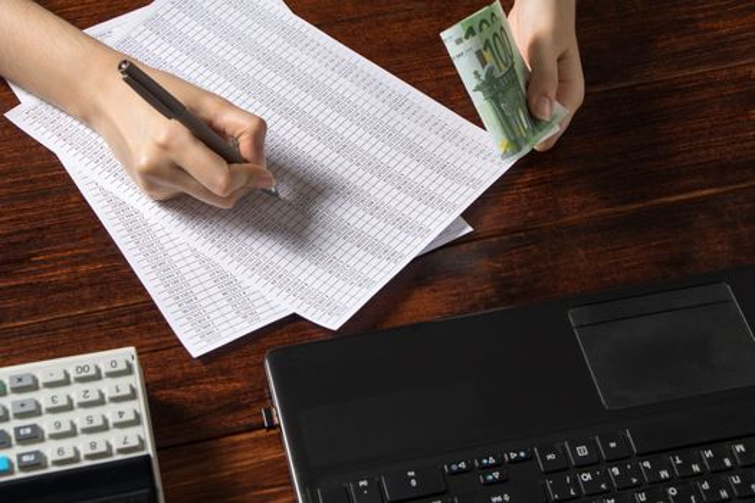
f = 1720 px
Question: I'd like to know the distance between point (171, 65) and the black pen at (180, 114).
a) 5.6 centimeters b) 12.2 centimeters c) 8.2 centimeters d) 18.1 centimeters
Answer: b

Question: Please report the distance between the lens and the black pen at (180, 114).
a) 14.9 centimeters b) 29.4 centimeters c) 58.0 centimeters d) 114.6 centimeters
Answer: d

Question: I want to know how far point (17, 349) is from the camera.
a) 113.1 centimeters b) 25.7 centimeters c) 53.9 centimeters
Answer: a

Question: Estimate depth: point (131, 265).
a) 116.6 centimeters b) 227.3 centimeters
Answer: a

